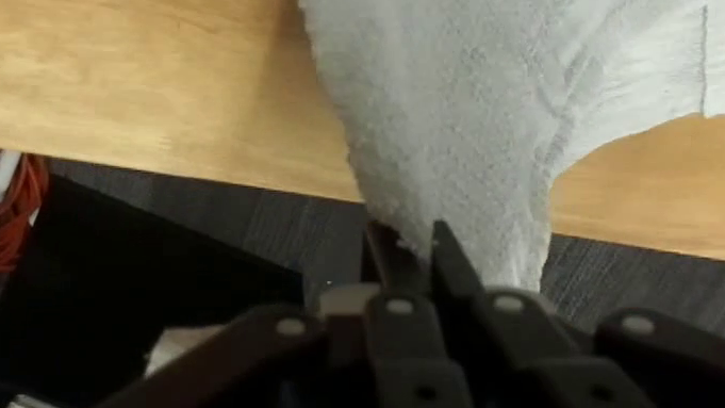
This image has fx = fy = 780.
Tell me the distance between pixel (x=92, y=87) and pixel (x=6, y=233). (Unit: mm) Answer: 1144 millimetres.
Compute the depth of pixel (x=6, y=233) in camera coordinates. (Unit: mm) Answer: 1336 millimetres.
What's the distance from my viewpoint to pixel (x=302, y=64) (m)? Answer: 0.328 metres.
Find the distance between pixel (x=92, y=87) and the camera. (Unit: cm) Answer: 32.2 centimetres.
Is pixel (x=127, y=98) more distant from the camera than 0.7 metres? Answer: No.
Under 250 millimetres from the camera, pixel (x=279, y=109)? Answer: No.
